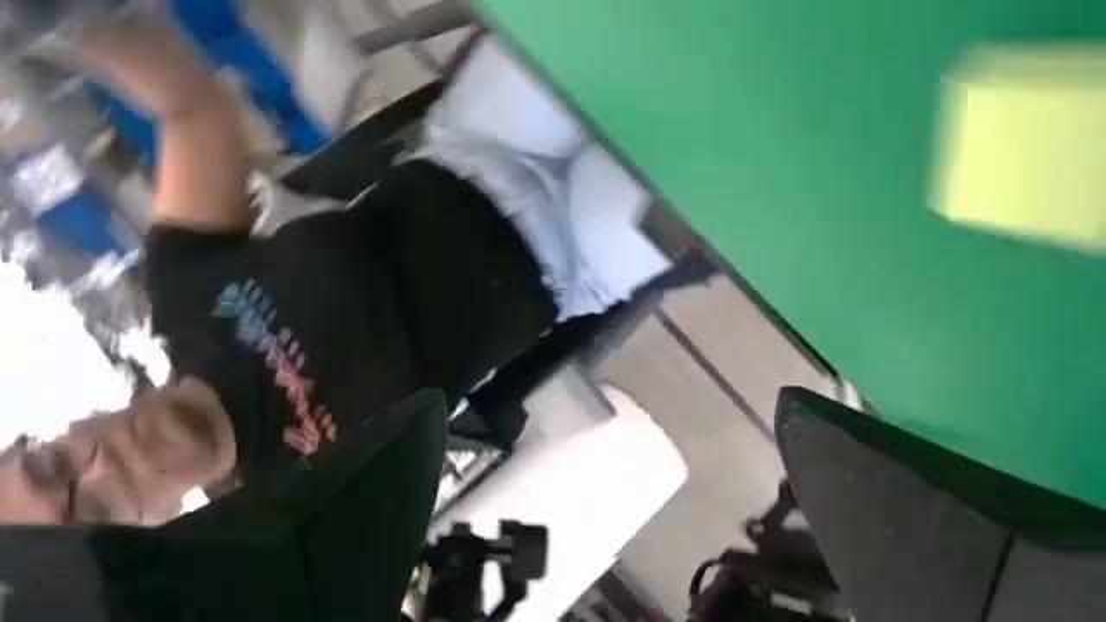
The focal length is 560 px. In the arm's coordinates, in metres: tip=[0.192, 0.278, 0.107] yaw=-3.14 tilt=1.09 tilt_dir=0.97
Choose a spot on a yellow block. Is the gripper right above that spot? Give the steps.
Yellow block: pixel (1022, 147)
Where the gripper would land: (897, 133)
Gap right in the picture ≈ 0.020 m
Gap up in the picture ≈ 0.026 m, after correcting for the viewing angle (in raw pixels, the point is below the landing spot)
Picture right, in the arm's axes = (cos(yaw), sin(yaw)) = (cos(-3.14), sin(-3.14)) = (-1.000, -0.002)
Picture up, in the arm's axes = (-sin(yaw), cos(yaw)) = (0.002, -1.000)
Move = gap right × picture right + gap up × picture up = 0.020 × (-1.000, -0.002) + 0.026 × (0.002, -1.000) = (-0.020, -0.026) m
Target = tip + move = (0.192, 0.278) + (-0.020, -0.026) = (0.172, 0.252) m
Distance to move = √((-0.020)² + (-0.026)²) = 0.033 m
Lined up (within 0.02 m)? 0.033 ≥ 0.02, so no
